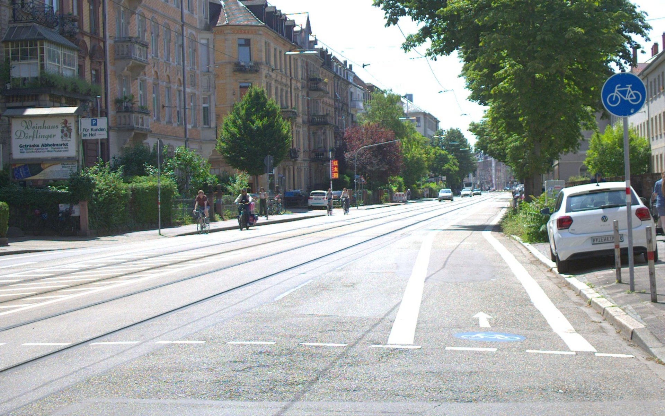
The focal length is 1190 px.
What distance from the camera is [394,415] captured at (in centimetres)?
806

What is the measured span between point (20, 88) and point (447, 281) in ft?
115

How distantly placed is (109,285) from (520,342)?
992 centimetres

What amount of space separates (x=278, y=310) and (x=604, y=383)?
6303mm

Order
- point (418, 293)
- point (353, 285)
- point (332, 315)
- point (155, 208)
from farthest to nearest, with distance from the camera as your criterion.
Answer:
1. point (155, 208)
2. point (353, 285)
3. point (418, 293)
4. point (332, 315)

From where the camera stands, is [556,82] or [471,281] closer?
[471,281]

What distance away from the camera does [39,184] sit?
43.4m

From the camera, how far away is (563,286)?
60.1ft

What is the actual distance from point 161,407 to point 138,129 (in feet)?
186

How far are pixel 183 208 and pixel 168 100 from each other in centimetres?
2066

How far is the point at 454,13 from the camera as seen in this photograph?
45829 millimetres

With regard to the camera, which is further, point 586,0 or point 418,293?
point 586,0

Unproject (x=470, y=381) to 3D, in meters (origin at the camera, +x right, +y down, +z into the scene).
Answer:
(1.14, 1.43, 9.66)

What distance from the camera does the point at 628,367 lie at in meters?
10.5

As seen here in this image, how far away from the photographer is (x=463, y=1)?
42826 mm

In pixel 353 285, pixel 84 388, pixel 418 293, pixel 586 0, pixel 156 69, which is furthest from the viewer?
pixel 156 69

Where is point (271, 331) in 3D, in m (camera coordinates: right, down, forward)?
(-0.63, 1.36, 12.77)

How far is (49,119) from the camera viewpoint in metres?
43.5

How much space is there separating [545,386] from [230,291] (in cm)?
916

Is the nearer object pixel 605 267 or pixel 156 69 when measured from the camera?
pixel 605 267

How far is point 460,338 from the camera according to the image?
12209mm

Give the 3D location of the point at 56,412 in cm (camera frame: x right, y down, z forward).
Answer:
(-193, 146, 838)

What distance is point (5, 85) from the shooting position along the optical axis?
49.8m
